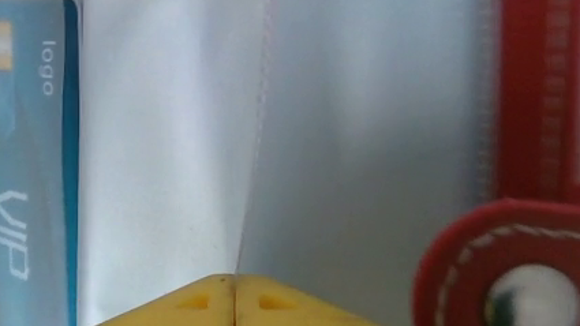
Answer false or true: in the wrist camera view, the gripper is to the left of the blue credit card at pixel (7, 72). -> false
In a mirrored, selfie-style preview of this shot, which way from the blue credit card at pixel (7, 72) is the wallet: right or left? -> left
